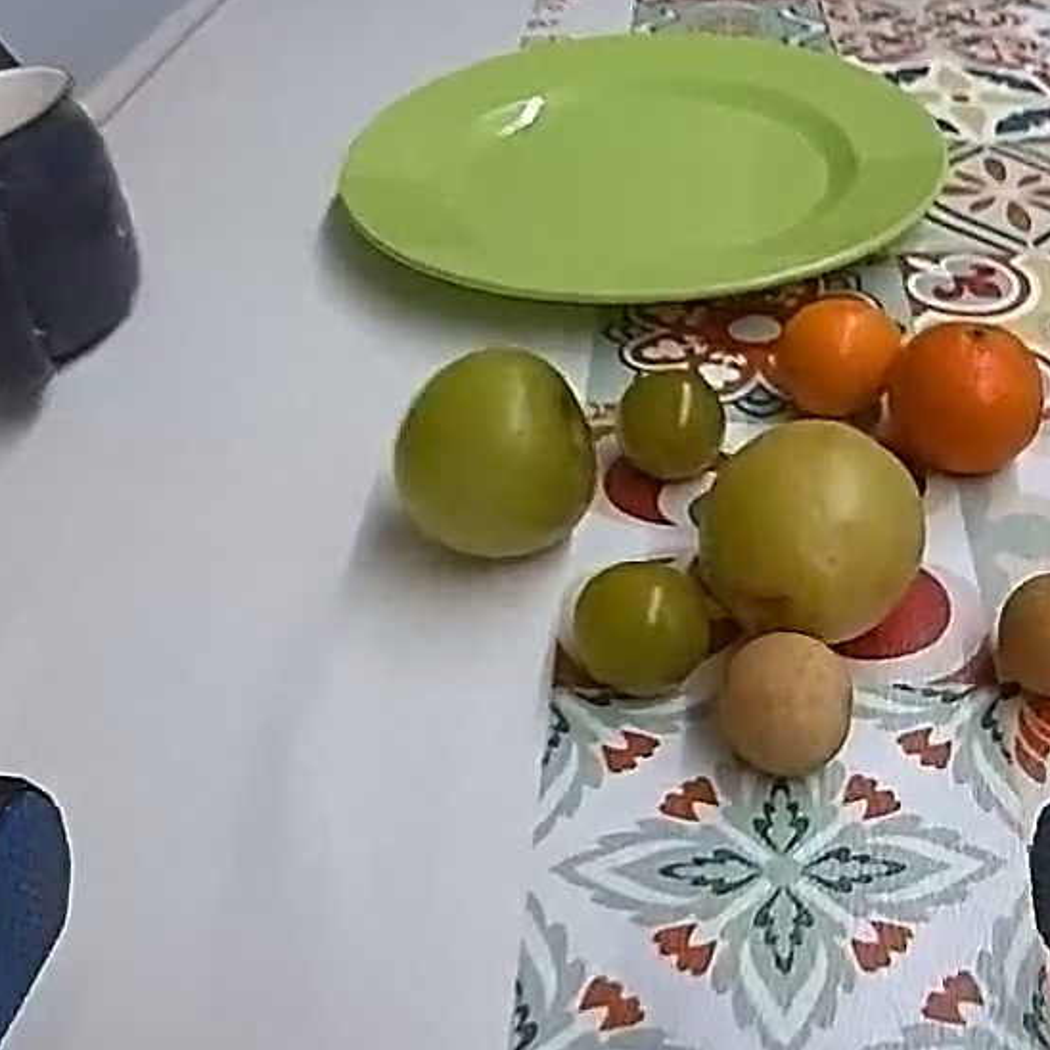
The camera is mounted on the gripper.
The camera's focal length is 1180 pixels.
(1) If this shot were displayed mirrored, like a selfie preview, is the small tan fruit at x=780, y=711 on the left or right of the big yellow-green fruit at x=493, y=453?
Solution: left
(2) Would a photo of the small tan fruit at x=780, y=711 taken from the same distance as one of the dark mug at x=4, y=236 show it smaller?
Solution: yes
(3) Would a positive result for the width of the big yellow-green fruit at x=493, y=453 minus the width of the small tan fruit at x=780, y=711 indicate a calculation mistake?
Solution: no
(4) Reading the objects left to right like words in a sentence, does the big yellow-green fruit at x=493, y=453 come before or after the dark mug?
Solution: after
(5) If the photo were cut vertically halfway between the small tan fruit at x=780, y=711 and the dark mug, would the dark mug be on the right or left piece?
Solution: left
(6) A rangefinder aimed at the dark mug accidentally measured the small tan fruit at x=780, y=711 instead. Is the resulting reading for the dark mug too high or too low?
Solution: too low
